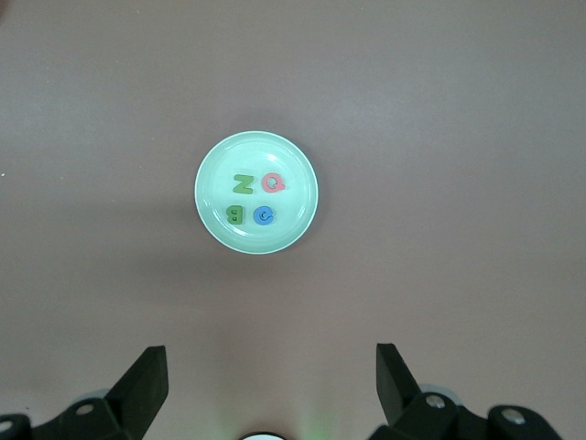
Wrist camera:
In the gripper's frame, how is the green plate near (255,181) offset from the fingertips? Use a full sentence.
Using the gripper's own axes, the move from the fingertips to the green plate near (255,181) is 5.1 cm left, 7.7 cm up and 43.5 cm forward.

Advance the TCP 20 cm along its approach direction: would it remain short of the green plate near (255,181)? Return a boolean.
true

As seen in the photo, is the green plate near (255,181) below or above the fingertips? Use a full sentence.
In the photo, the green plate near (255,181) is above the fingertips.

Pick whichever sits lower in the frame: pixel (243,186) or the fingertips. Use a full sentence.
The fingertips are lower in the frame.

